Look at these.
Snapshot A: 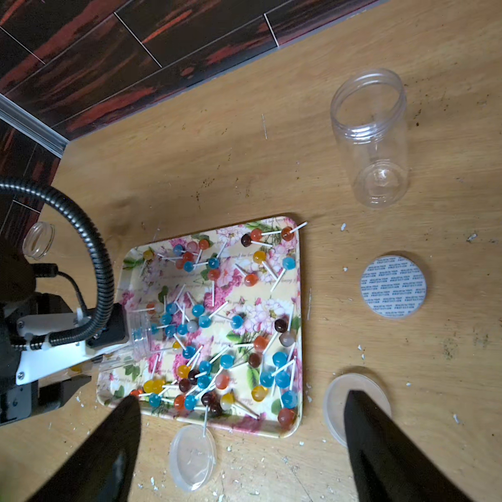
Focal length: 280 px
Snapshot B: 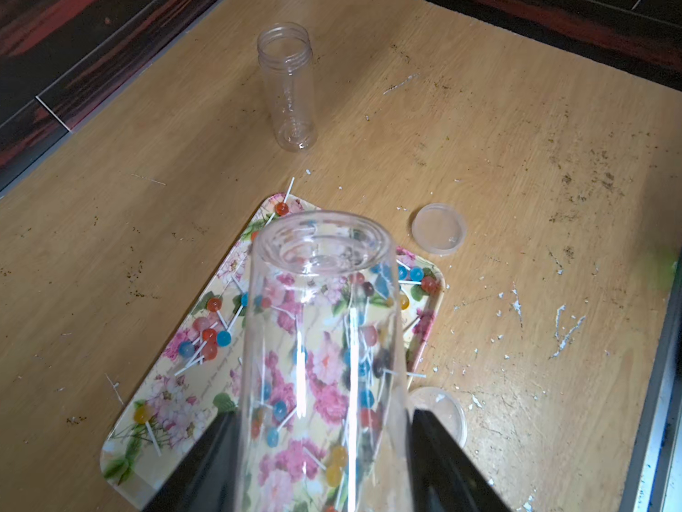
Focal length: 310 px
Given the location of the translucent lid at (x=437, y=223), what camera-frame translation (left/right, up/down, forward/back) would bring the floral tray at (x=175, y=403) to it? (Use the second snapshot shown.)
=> Right: 0.263 m, up: 0.158 m and forward: 0.063 m.
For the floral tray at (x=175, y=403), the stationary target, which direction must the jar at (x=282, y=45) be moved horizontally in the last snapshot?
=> Left.
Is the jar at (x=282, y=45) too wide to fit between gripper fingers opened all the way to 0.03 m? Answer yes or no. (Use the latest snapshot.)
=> Yes.
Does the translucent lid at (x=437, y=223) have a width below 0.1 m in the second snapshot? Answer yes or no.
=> Yes.
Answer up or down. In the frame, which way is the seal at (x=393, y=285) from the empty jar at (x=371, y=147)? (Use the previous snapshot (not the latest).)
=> Down.
